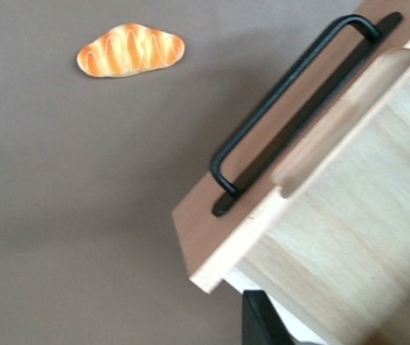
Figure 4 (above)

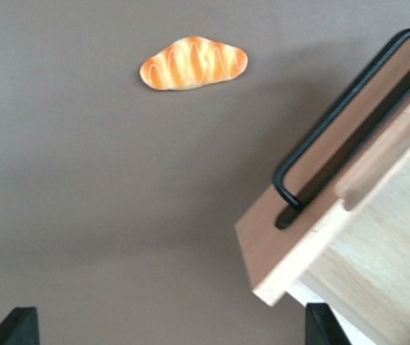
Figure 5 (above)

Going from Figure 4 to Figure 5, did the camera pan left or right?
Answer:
left
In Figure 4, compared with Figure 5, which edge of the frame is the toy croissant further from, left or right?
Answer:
right
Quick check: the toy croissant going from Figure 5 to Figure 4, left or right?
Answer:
left
